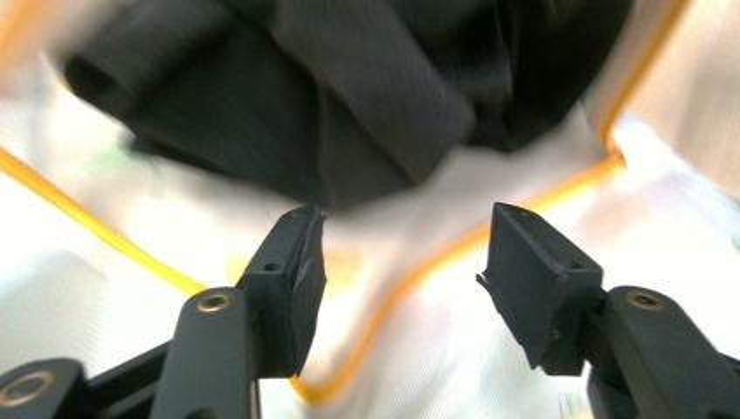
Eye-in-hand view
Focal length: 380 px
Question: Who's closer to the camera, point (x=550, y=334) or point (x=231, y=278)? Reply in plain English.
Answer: The nearer one is point (x=550, y=334).

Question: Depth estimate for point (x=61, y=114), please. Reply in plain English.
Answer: Looks like 23.8 centimeters.

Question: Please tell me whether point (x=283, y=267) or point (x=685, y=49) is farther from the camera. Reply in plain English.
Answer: The more distant is point (x=685, y=49).

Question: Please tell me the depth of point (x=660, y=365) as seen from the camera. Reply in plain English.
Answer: Close to 5.3 centimeters.

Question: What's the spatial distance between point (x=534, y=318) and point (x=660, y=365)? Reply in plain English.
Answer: Looks like 3.0 centimeters.

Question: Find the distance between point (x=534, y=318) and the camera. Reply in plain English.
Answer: I'd estimate 8.3 centimeters.

